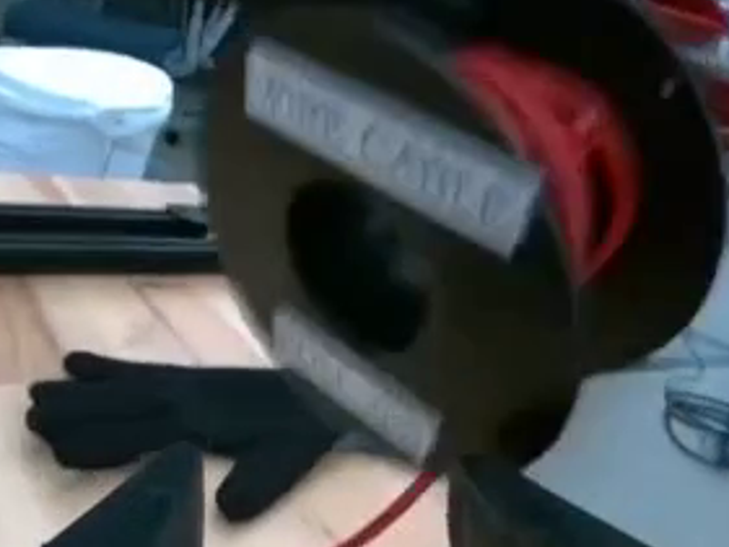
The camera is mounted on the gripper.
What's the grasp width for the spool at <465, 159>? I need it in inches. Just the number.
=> 2.7
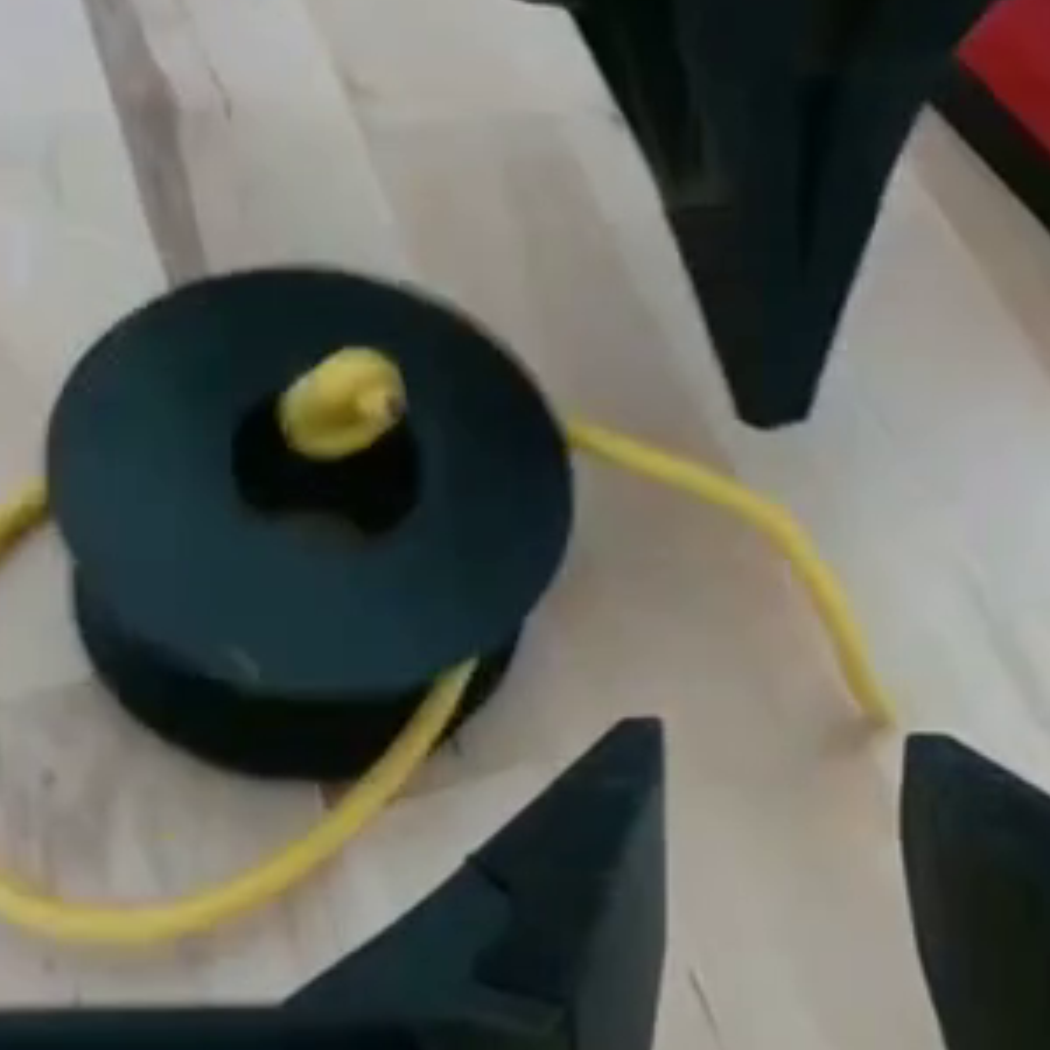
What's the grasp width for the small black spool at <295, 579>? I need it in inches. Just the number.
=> 2.5
